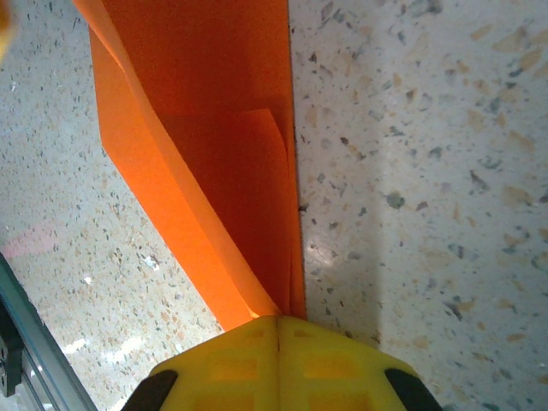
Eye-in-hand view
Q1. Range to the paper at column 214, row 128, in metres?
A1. Maybe 0.091 metres.

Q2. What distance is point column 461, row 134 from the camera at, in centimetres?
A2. The depth is 6.1 centimetres.

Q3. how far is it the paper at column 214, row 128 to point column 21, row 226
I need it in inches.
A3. About 8.2 inches.

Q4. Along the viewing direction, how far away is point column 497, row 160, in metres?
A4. Its depth is about 0.058 metres.

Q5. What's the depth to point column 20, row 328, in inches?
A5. That's 10.7 inches.

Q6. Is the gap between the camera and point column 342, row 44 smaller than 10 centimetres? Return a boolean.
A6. true

